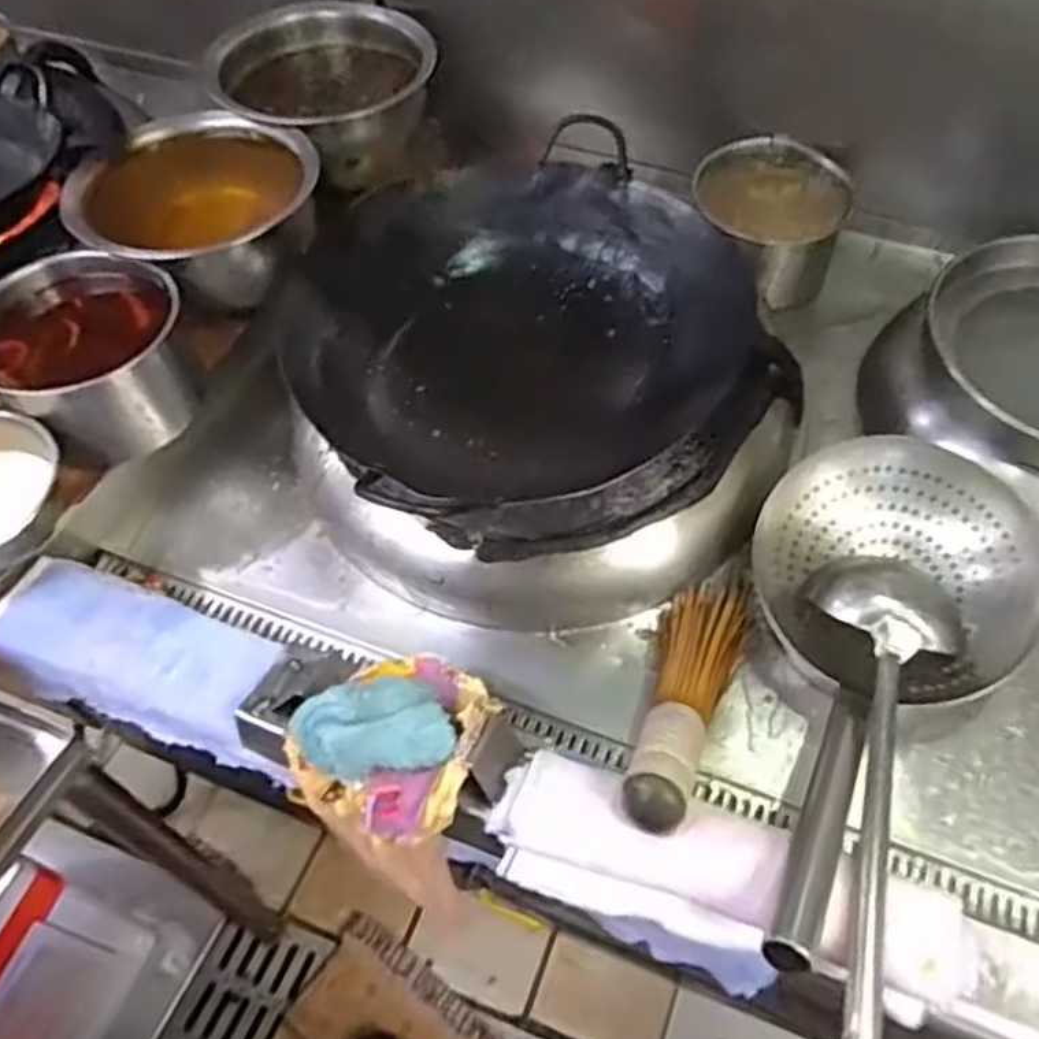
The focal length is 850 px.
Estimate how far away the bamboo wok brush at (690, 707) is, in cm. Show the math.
Edge pixels: (722, 579), (639, 828)
Physical span across the view ~ 21.8 cm
Apparent span = sqrt((722 - 639)**2 + (828 - 579)**2) = 262 px
Depth = focal length * physical span / apparent span = 850 * 21.8 / 262 = 70.7 cm
